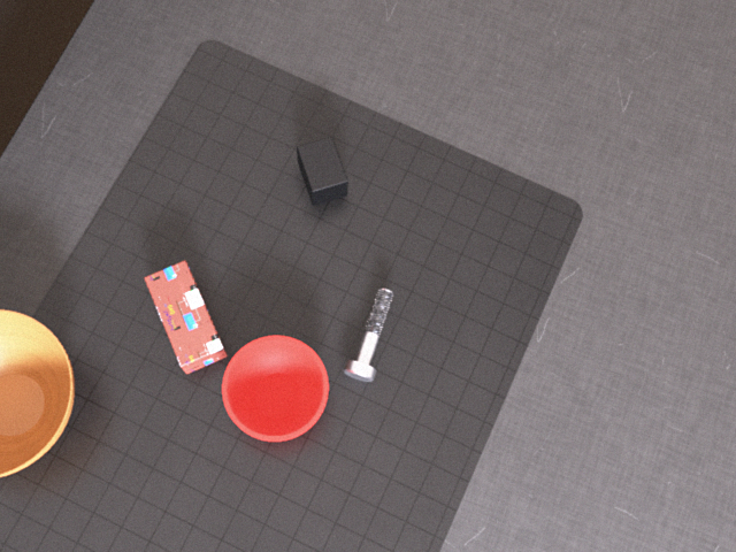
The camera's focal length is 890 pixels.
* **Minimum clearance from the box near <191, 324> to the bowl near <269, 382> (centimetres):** 1.6 cm
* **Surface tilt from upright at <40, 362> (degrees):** 44 degrees
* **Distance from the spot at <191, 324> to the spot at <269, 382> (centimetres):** 9.3 cm
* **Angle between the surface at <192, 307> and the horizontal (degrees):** 0 degrees
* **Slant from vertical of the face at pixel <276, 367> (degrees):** 48 degrees
